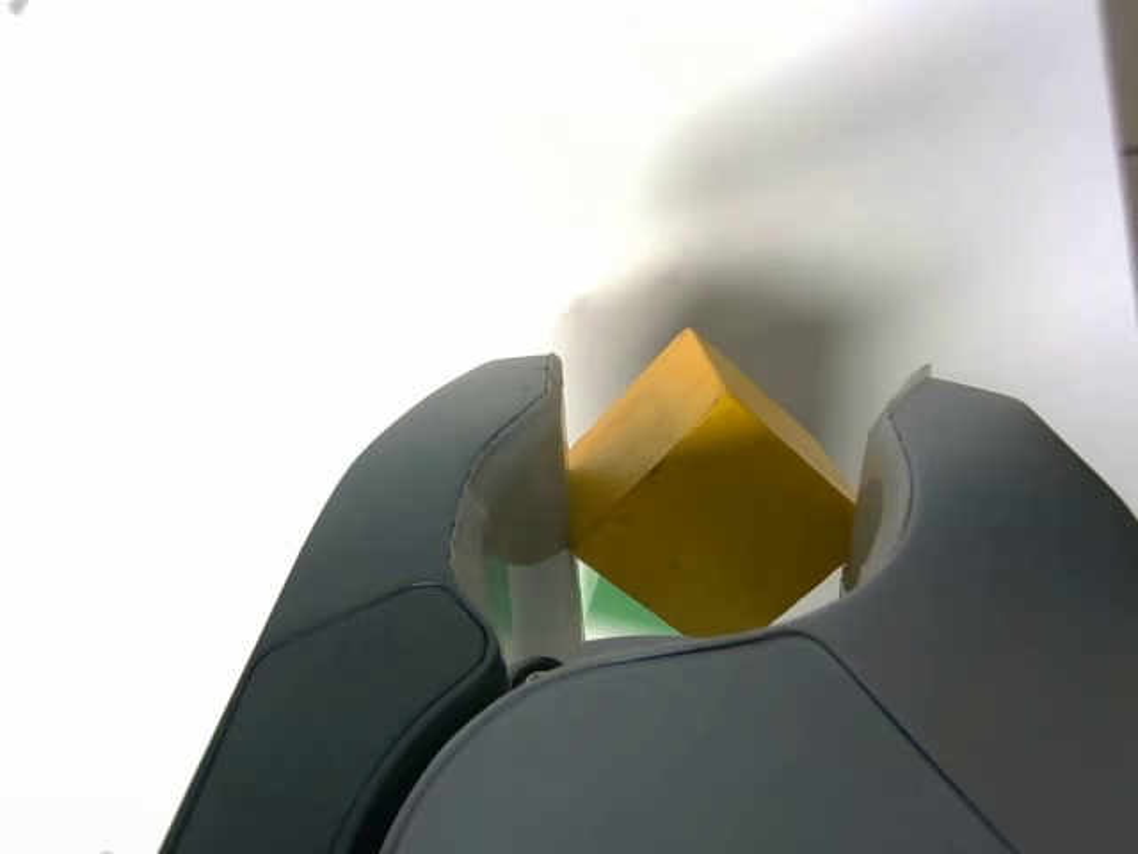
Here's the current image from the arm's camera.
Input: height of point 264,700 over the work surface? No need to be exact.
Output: 0.17m
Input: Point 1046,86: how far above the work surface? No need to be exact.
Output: 0.00m
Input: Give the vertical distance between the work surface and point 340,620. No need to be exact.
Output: 0.17m
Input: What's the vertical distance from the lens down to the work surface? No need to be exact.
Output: 0.22m
